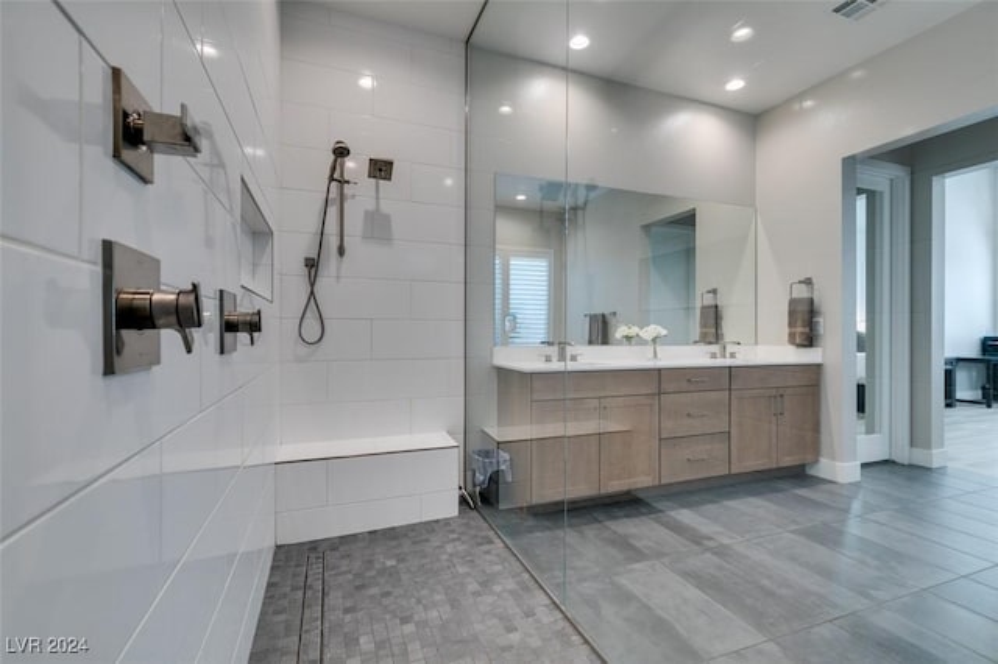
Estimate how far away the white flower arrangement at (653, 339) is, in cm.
282.0
